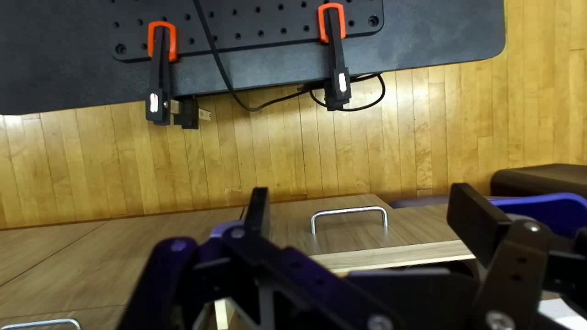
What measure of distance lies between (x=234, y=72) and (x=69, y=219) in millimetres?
1105

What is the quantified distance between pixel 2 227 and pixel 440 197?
153.4 cm

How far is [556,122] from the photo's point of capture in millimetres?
1219

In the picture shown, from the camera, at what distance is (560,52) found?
1182mm

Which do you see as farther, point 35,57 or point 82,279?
point 82,279

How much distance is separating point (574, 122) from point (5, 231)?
2002mm

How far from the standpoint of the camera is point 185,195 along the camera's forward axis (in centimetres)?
117.4

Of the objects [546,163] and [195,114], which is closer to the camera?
[195,114]

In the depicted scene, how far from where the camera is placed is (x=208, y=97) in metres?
1.145

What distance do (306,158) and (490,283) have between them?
110.5 cm

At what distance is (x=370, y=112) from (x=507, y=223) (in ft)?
3.590

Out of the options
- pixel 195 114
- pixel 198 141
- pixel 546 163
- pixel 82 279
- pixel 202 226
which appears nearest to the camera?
pixel 195 114

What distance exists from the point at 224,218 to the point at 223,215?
37mm

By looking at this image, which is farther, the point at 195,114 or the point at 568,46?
the point at 568,46

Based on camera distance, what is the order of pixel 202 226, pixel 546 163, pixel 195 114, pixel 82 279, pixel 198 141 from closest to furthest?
pixel 195 114, pixel 82 279, pixel 202 226, pixel 198 141, pixel 546 163

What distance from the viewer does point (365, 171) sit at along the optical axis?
120.0cm

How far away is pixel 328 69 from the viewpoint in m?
0.390

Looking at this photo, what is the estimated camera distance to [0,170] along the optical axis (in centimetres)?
113.9

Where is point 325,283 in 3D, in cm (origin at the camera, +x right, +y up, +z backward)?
(0.7, -3.0, -8.2)

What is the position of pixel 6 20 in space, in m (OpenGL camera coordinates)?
(-0.313, 0.151, -0.362)

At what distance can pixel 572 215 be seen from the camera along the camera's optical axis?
2.520ft

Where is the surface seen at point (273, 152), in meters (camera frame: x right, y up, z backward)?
(-0.081, 0.031, -1.175)

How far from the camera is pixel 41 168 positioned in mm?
1145
